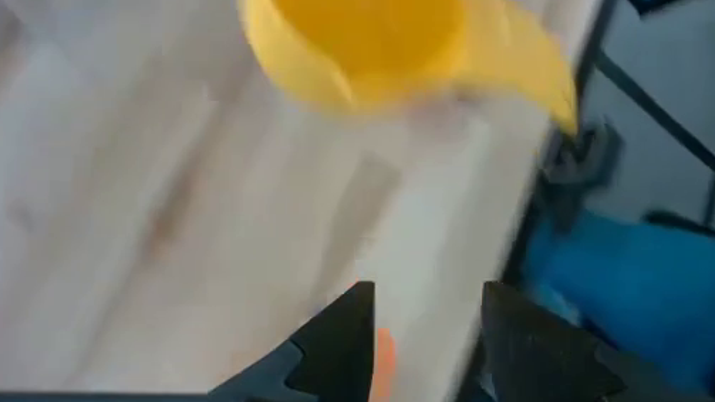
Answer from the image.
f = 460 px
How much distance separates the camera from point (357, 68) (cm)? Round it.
13 cm.
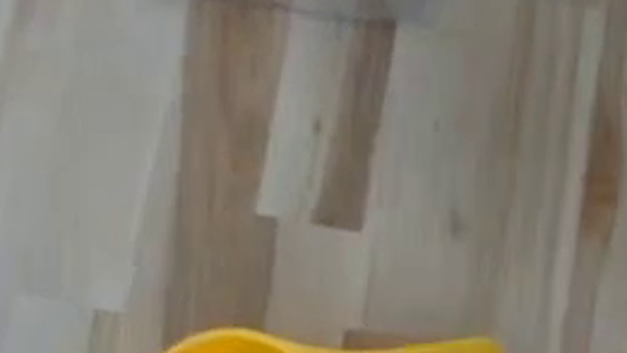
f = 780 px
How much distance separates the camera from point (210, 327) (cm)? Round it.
32 cm.
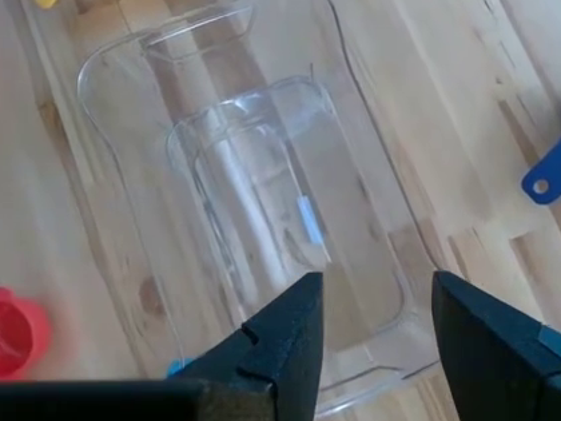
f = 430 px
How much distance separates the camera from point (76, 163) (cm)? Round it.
40 cm.
